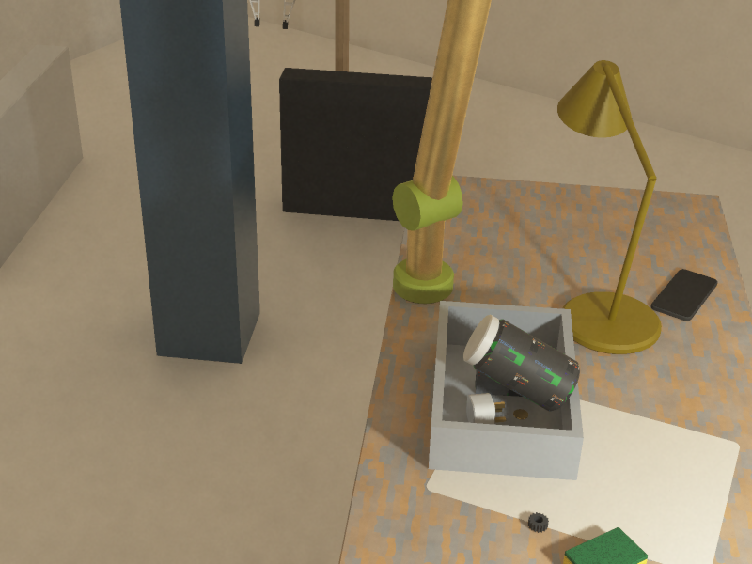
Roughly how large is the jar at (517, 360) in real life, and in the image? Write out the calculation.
Actual span ≈ 15.6 cm
Endpoints: (471, 334), (572, 391)
Span in the image = √((572 − 471)² + (391 − 334)²) = 116 px
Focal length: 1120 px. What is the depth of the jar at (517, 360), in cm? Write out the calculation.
Depth = focal length × actual span / span in the image = 1120 × 15.6 / 116 = 150.6 cm
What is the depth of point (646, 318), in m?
1.809
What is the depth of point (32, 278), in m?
3.517
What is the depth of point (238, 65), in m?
2.815
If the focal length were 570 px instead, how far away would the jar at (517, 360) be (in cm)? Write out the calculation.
Depth = focal length × actual span / span in the image = 570 × 15.6 / 116 = 76.7 cm
